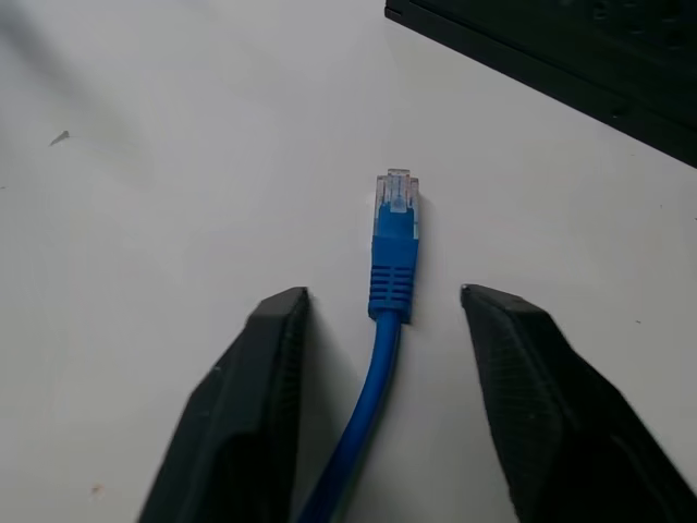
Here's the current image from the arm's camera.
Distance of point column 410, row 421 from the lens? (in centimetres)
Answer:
From the lens, point column 410, row 421 is about 9.0 centimetres away.
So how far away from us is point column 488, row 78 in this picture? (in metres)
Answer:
The z-distance from the camera to point column 488, row 78 is 0.155 metres.
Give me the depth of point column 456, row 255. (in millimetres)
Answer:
From the viewpoint of this photo, point column 456, row 255 is 113 millimetres away.
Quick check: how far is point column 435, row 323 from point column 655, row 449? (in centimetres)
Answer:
From point column 435, row 323 to point column 655, row 449 it is 4.9 centimetres.
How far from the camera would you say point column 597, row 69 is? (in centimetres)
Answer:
From the lens, point column 597, row 69 is about 13.6 centimetres away.
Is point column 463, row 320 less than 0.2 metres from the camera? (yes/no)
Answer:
yes
